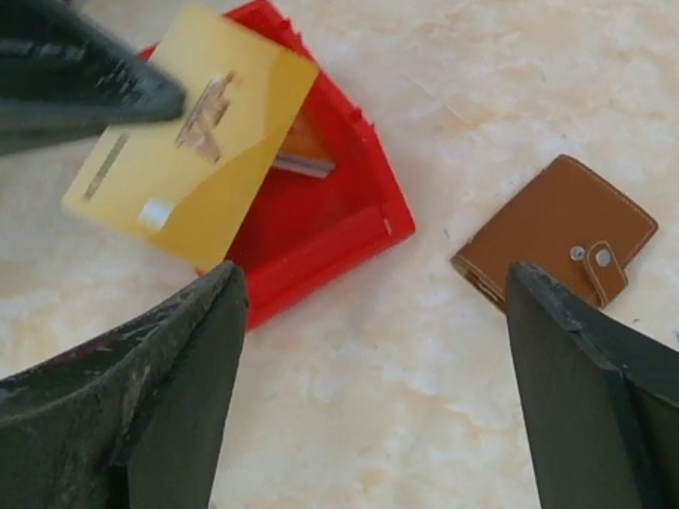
Operator: From the camera's view, to which side is the gold card @ (173, 174) displaced from the gripper, left or right?
Robot: Left.
Operator: If the camera were level and pointing due south, would the brown card holder @ (570, 226) be toward the east or west?
Robot: West.
